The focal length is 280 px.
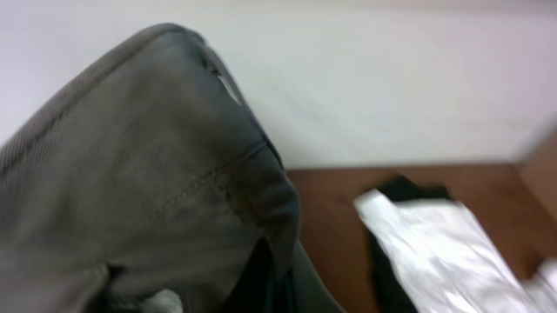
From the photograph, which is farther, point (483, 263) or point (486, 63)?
point (483, 263)

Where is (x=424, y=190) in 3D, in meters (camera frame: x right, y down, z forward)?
(0.313, 0.075, 0.593)

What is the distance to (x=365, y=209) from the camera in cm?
55.4

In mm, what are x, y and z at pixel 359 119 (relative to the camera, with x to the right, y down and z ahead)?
(156, -66, 525)

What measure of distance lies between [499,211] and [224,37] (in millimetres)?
649

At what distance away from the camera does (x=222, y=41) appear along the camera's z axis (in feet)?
1.252

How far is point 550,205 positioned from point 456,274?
1.047 ft

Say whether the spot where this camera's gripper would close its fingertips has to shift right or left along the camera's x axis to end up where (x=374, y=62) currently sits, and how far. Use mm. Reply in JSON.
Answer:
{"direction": "right", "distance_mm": 151}

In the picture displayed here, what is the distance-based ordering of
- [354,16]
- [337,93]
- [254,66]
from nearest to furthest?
1. [354,16]
2. [254,66]
3. [337,93]

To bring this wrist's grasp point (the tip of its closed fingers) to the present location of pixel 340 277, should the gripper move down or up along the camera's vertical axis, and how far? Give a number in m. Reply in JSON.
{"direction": "down", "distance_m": 0.176}

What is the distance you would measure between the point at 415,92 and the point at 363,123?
0.102m

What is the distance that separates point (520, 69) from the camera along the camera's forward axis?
47.6cm

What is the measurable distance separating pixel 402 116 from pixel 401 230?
0.706 ft

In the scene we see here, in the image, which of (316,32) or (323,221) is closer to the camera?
(316,32)

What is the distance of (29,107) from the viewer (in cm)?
43.3

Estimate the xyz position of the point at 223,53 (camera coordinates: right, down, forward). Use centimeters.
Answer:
(-7.4, -14.3, 39.5)

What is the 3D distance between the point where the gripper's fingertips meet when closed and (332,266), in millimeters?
444

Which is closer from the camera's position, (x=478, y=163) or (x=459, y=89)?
(x=459, y=89)

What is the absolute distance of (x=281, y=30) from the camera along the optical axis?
37.9 centimetres

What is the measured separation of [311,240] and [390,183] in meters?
0.218

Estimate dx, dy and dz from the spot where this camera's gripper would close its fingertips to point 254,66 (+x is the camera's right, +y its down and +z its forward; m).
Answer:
(-0.031, -0.166, 0.321)

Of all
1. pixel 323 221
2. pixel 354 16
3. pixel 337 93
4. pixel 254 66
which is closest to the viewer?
pixel 354 16

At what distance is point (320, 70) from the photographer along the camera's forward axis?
1.422 feet

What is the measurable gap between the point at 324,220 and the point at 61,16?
0.509 m

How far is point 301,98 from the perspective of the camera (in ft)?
1.544

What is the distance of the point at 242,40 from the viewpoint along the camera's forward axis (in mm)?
383

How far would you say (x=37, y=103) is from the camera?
429mm
